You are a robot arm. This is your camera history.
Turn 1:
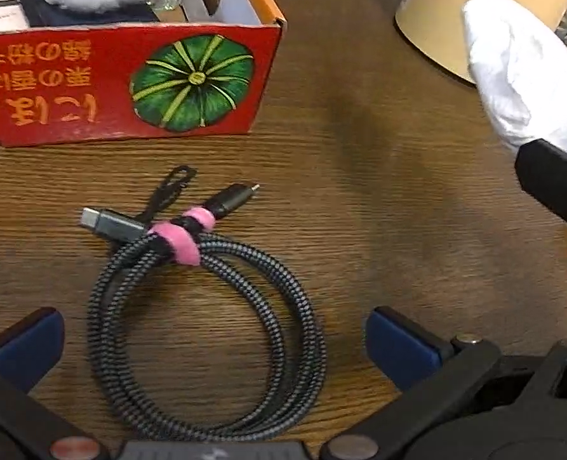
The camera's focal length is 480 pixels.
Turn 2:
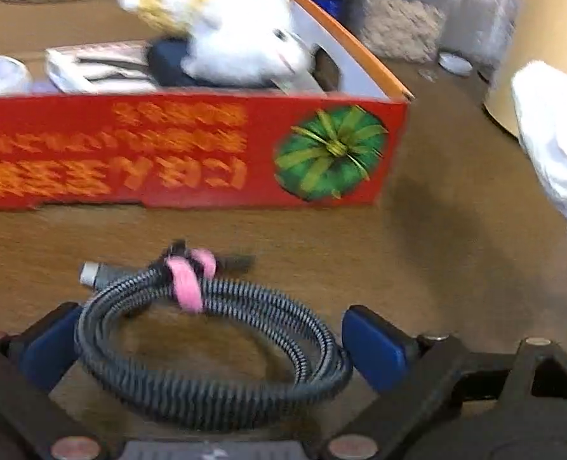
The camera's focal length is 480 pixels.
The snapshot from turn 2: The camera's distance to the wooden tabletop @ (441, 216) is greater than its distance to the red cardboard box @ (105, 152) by seven centimetres.
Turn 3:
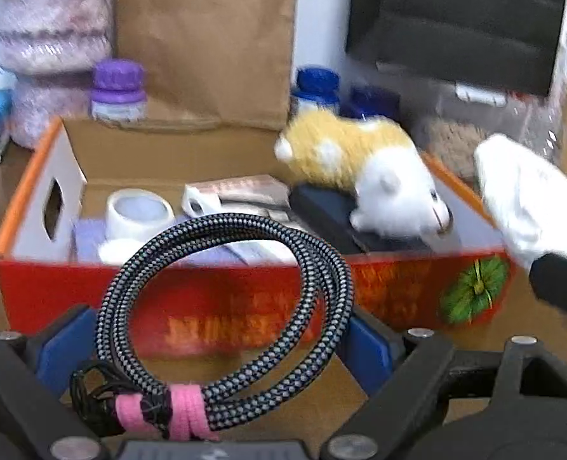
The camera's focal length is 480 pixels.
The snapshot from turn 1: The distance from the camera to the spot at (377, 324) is fourteen centimetres.
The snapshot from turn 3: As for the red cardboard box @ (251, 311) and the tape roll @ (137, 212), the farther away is the tape roll.
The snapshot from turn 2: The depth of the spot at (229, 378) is eighteen centimetres.
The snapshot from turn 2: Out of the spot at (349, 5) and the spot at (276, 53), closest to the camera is the spot at (276, 53).
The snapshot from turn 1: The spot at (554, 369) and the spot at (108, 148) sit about twenty-one centimetres from each other.
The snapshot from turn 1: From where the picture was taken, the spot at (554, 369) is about eight centimetres away.
